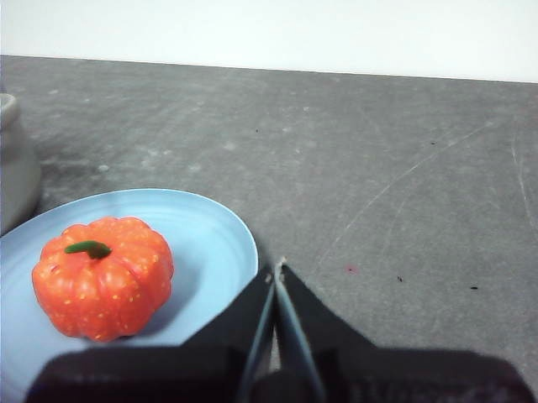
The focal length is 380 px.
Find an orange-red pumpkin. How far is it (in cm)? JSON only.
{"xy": [102, 288], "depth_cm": 21.4}
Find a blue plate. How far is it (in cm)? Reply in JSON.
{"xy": [214, 244], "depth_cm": 31.1}
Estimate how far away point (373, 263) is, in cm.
30.0
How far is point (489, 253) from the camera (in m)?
0.31
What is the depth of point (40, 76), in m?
0.70
